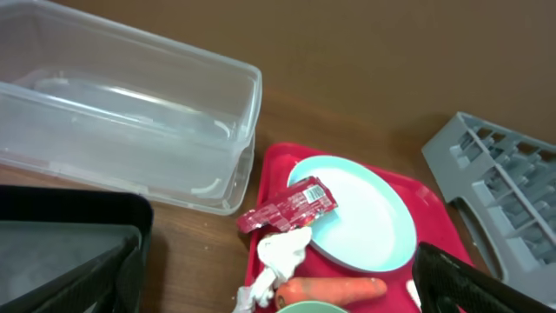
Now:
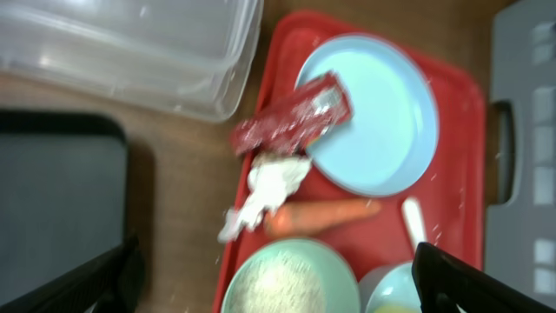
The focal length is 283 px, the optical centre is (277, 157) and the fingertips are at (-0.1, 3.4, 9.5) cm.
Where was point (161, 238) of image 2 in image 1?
out of view
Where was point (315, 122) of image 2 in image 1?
[309, 207]
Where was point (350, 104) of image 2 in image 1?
[333, 198]
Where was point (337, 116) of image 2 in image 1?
[325, 205]
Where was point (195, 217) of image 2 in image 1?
[204, 301]
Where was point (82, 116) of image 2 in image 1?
[117, 194]
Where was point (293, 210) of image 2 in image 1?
[303, 280]
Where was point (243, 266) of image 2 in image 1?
out of view
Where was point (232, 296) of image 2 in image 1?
out of view
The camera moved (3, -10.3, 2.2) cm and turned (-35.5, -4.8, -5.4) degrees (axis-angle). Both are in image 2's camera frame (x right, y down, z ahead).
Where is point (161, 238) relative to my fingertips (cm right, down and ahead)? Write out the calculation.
Same point in image 1: out of view, so can't triangulate
Estimated depth ≈ 25.4 cm
Right of the camera ≈ -10.6 cm
Down from the camera ≈ 7.3 cm
Offset = (right, down, depth) - fingertips = (-10.6, 7.3, 25.4) - (-0.1, 3.4, 9.5) = (-10.5, 3.9, 15.9) cm
Would the fingertips close on that exact spot? no
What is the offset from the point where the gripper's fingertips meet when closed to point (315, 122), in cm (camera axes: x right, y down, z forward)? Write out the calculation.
Same point in image 1: (309, 207)
Lens distortion: small
Corrected for the turn = (309, 207) rotated by (35.5, 4.8, 5.4) degrees = (342, 26)
Shift in y = 26 - 122 = -96 px
Pixels from centre = 26 - 157 = -131 px
Depth = (focal length × move down - pixels from centre × move ahead) / shift = (283 × (-10.3) - (-131) × 2.2) / (-96) = (-2914.9 - (-288.2)) / (-96) = -2626.7 / (-96) = 27.4 cm
Right of the camera = (x - centre x) × depth / focal length = (315 - 277) × 27.4 / 283 = 3.7 cm
Down from the camera = (y - centre y) × depth / focal length = (122 - 157) × 27.4 / 283 = -3.4 cm
Offset = (right, down, depth) - fingertips = (3.7, -3.4, 27.4) - (-0.1, 3.4, 9.5) = (3.8, -6.8, 17.9) cm
Would the fingertips close on that exact spot? no
